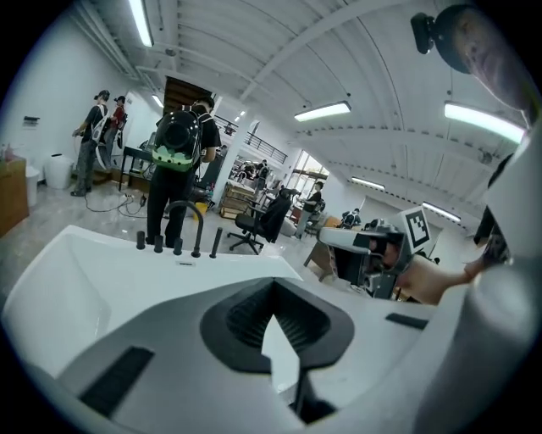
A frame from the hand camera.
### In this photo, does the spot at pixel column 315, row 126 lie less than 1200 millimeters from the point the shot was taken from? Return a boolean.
false

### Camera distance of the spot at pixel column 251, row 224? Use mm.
1665

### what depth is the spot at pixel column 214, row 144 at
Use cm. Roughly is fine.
95

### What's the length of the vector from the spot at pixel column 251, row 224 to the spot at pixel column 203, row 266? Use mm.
1106

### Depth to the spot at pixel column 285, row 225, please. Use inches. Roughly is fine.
119

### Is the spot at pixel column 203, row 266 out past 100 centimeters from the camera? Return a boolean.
false

